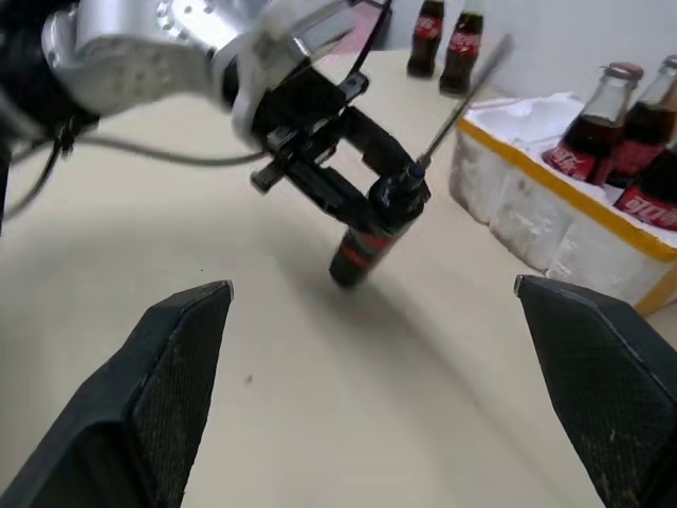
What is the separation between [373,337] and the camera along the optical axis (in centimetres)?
33.3

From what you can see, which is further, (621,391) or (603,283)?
(603,283)

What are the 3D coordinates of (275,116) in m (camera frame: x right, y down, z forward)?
(-0.032, -0.076, 0.228)

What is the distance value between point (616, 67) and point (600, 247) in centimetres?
14.6

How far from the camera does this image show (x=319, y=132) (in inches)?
9.73

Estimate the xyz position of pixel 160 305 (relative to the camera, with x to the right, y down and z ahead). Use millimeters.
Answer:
(-33, 10, 80)

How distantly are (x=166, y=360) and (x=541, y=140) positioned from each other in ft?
1.45

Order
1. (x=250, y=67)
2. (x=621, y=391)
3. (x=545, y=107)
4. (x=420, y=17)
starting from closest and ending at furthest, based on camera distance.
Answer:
(x=621, y=391) → (x=250, y=67) → (x=545, y=107) → (x=420, y=17)

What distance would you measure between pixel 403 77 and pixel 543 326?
30.24 inches

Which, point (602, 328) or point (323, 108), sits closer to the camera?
point (602, 328)

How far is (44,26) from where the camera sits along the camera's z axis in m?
0.24

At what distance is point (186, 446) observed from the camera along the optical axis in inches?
2.85

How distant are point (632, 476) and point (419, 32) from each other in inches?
31.55

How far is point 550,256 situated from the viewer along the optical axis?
1.298 ft

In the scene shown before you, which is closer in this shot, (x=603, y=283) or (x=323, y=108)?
(x=323, y=108)

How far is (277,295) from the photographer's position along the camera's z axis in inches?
13.97

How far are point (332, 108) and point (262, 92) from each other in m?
0.04

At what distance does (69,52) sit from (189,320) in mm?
241

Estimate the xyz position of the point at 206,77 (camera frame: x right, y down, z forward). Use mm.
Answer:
(-76, -107, 249)

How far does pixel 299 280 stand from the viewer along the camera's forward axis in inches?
14.54

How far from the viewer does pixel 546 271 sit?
0.41m

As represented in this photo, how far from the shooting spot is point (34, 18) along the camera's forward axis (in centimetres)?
24.1

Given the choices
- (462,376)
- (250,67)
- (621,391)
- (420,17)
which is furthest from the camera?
(420,17)
